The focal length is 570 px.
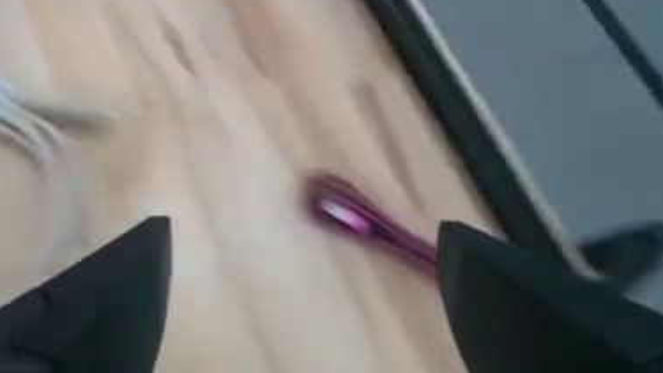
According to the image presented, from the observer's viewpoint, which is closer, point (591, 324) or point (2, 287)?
point (591, 324)

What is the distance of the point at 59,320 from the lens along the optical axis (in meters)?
0.064

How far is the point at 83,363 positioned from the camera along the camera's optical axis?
0.064m

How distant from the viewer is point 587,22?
1.859 meters

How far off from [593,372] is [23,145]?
316 millimetres

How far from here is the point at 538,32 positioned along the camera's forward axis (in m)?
1.772

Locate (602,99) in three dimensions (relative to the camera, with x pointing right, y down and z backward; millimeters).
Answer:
(768, -254, -1759)

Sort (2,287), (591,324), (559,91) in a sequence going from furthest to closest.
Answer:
1. (559,91)
2. (2,287)
3. (591,324)

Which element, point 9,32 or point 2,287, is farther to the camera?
point 9,32

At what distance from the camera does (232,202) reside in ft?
1.124

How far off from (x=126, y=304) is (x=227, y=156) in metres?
0.278

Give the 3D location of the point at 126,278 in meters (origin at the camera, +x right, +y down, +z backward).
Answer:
(-0.028, 0.013, -0.077)

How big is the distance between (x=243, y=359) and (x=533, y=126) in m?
1.467

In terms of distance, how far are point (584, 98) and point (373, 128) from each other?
1524 mm

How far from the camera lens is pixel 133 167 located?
12.89 inches

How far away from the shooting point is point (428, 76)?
1.350 feet

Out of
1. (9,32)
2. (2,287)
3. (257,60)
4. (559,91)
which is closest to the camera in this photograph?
(2,287)

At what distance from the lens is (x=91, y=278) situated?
2.98 inches

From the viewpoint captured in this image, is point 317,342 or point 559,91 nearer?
point 317,342

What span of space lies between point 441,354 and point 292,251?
0.349 feet

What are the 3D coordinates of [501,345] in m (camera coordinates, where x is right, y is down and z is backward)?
(0.024, 0.023, -0.090)

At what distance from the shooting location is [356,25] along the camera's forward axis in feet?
1.370
